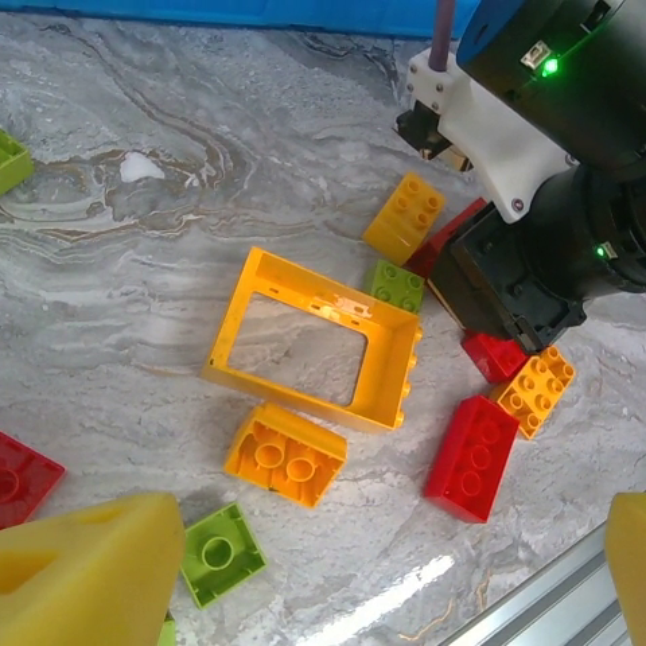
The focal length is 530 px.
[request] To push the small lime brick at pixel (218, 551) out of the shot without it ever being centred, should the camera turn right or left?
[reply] right
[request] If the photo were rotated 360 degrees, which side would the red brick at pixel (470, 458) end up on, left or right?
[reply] right
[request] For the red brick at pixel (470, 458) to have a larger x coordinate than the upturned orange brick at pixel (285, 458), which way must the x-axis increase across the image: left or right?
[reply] right
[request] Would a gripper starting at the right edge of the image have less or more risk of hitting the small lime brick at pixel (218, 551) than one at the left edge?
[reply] less
